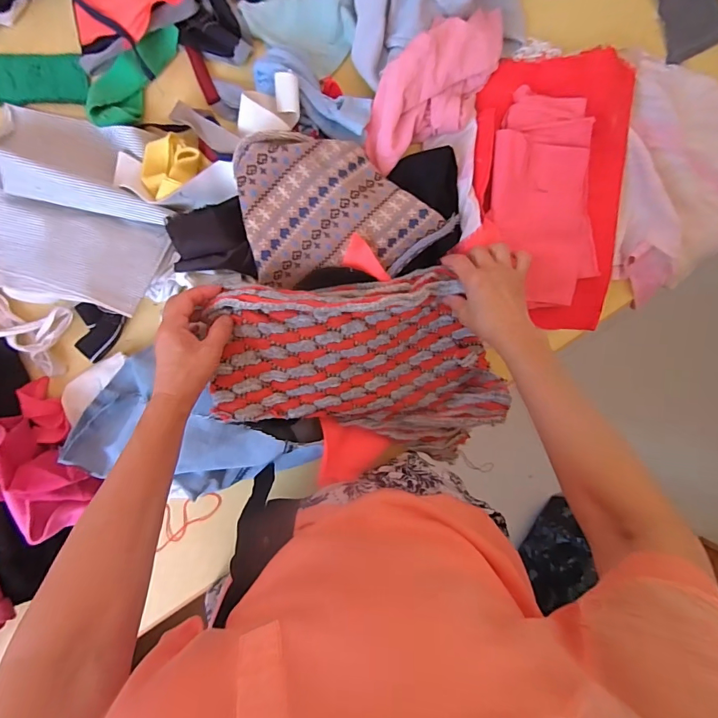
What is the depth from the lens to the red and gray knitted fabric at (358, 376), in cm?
49.9
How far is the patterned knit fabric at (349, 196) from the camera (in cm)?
48.1
